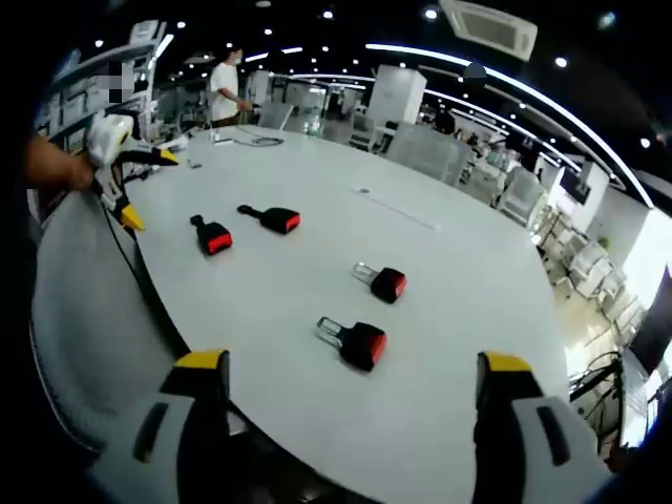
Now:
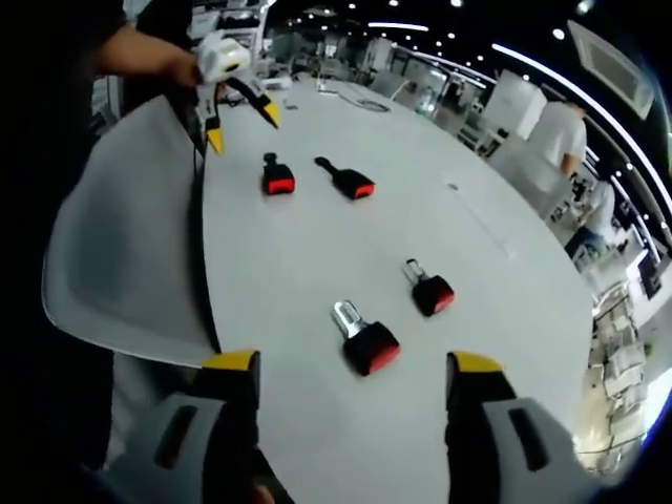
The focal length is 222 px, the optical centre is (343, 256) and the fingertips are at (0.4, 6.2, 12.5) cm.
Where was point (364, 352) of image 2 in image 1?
[359, 350]
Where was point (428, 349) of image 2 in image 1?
[407, 327]
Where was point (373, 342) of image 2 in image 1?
[362, 340]
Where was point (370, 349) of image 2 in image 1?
[362, 346]
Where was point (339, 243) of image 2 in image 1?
[290, 274]
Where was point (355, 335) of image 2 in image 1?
[345, 342]
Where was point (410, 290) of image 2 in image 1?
[367, 288]
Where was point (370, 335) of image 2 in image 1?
[357, 337]
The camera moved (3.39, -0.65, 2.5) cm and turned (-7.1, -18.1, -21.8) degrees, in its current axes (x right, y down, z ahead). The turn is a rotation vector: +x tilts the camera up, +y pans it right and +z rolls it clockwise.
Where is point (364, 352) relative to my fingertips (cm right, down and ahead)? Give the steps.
Match in image 1: (359, 350)
Lens distortion: too large to triangulate
Depth by eye ≈ 21.1 cm
Right of the camera ≈ 2.2 cm
Down from the camera ≈ 9.8 cm
From the fingertips = (right, down, depth) - fingertips = (2.2, 9.8, 21.1) - (0.4, 6.2, 12.5) = (1.8, 3.6, 8.6) cm
If I closed now, would that point be between the fingertips? no
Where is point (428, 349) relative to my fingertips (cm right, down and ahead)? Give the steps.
Match in image 1: (407, 327)
Lens distortion: too large to triangulate
Depth by eye ≈ 24.9 cm
Right of the camera ≈ 10.8 cm
Down from the camera ≈ 11.8 cm
From the fingertips = (right, down, depth) - fingertips = (10.8, 11.8, 24.9) - (0.4, 6.2, 12.5) = (10.4, 5.6, 12.4) cm
If I closed now, would that point be between the fingertips? no
